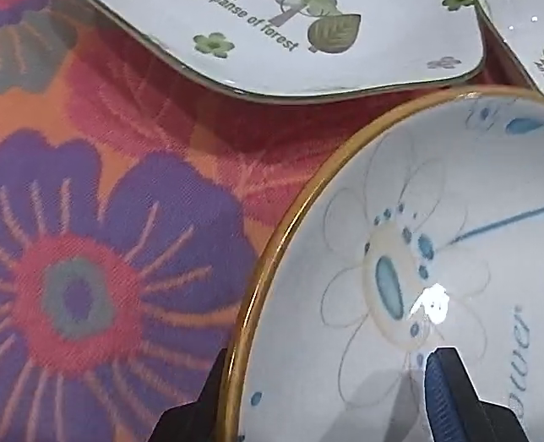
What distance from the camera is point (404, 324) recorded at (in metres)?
0.13

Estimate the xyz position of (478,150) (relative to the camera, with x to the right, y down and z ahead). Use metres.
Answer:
(0.061, -0.021, 0.146)

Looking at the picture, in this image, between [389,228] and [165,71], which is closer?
[389,228]

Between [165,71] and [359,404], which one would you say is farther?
[165,71]

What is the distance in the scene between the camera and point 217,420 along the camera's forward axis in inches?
3.56

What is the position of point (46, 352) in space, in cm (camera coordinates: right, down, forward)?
(-6.3, 3.5, 13.0)

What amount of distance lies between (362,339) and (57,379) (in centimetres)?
8.2

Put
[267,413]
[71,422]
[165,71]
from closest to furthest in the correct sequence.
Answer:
[267,413] → [71,422] → [165,71]

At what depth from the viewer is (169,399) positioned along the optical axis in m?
0.13

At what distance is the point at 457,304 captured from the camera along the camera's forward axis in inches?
5.59

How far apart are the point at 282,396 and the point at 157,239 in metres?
0.07

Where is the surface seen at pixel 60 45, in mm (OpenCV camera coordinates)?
(-85, -69, 186)

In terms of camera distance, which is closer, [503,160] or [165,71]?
[503,160]

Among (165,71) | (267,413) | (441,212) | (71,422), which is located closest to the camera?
(267,413)

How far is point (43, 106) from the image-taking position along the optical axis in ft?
0.56

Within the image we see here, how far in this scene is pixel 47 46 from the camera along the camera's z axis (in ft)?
0.60

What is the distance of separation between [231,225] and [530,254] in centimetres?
9.7

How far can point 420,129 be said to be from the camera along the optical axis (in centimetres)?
13.4

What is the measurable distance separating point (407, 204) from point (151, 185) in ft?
0.27

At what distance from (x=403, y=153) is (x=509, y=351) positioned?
69 mm

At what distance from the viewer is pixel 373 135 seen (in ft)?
0.41

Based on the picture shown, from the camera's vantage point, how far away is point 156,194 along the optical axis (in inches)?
6.45

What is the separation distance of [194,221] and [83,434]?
0.07 meters
